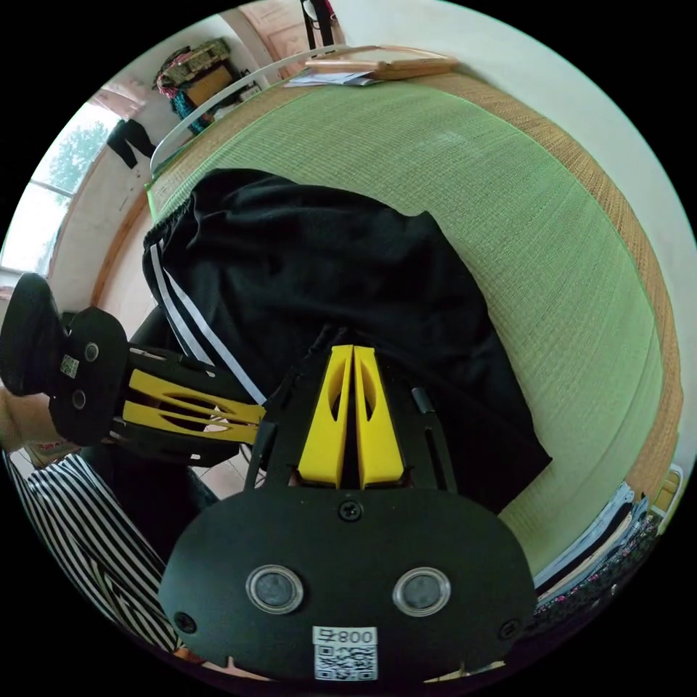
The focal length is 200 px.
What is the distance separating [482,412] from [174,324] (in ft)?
1.165

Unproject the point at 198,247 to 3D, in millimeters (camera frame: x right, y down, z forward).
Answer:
(-195, -139, 196)

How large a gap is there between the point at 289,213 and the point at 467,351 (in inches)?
8.67

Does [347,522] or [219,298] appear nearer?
[347,522]

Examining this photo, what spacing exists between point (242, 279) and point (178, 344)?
0.427 feet

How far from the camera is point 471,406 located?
0.517 ft

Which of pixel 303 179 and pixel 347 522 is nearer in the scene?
pixel 347 522

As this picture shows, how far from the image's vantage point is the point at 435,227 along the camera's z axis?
0.489 feet

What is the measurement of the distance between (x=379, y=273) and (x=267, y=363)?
5.37 inches

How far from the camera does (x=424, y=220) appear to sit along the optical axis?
151 mm

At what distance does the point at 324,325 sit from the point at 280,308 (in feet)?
0.167

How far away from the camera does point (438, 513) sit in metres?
0.043

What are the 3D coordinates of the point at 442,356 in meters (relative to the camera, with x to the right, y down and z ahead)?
(0.079, 0.000, 0.165)

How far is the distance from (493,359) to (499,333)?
0.031 m

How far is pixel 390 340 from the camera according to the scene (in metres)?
0.173

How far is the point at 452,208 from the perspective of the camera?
174mm

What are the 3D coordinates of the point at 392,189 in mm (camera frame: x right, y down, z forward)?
(48, -193, 186)

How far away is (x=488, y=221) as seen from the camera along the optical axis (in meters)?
0.166

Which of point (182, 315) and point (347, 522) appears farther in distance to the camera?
point (182, 315)

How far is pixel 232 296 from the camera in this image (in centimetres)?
19.9

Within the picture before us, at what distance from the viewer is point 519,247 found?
159mm
